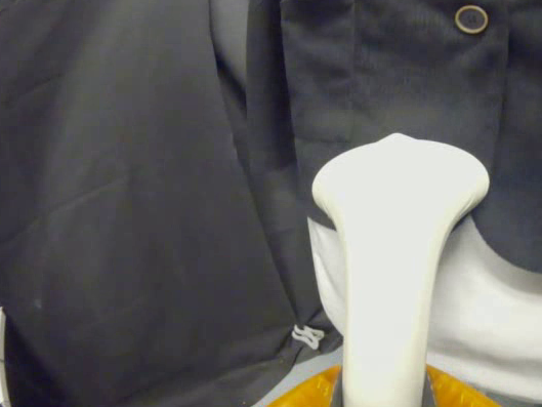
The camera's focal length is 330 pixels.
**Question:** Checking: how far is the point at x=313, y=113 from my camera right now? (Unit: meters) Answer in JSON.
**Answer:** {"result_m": 0.248}

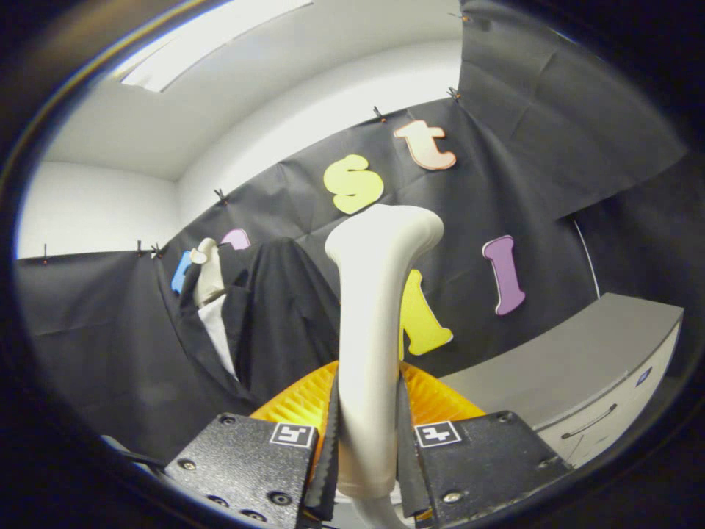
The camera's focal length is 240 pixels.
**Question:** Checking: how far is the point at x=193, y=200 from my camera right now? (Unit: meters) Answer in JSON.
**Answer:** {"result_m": 1.662}

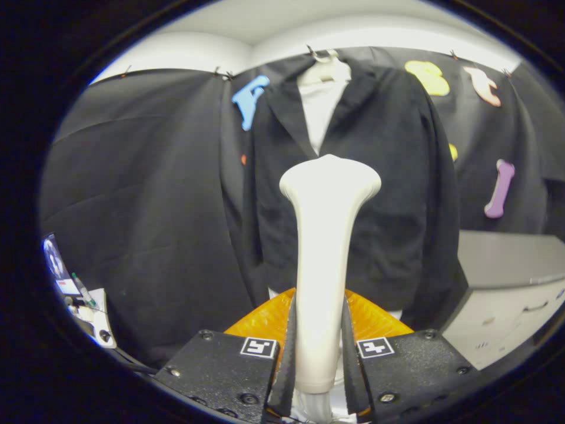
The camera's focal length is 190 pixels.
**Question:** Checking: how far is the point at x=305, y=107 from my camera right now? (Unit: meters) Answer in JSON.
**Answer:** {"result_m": 0.342}

